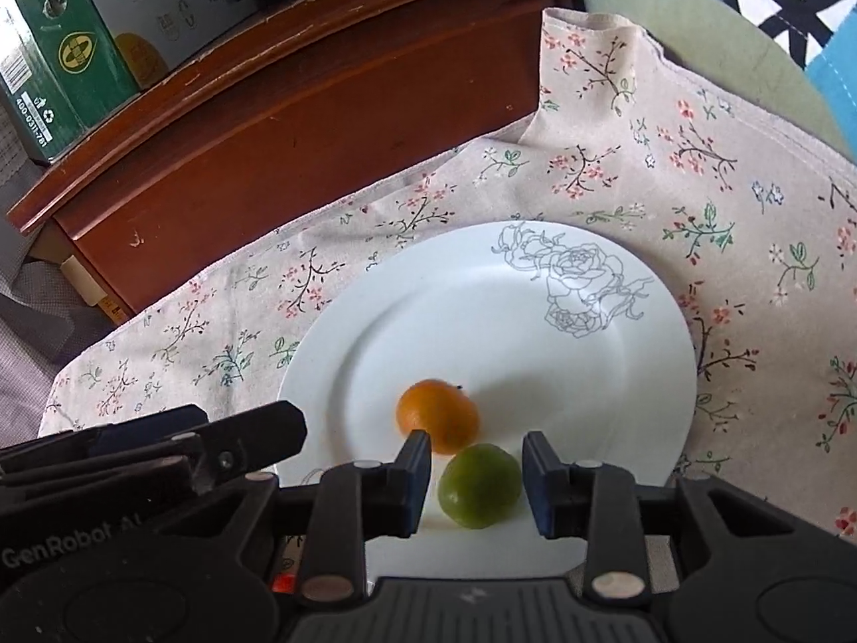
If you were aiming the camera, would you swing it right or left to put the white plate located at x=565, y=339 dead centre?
right

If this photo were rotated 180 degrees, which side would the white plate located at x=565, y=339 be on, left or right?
left

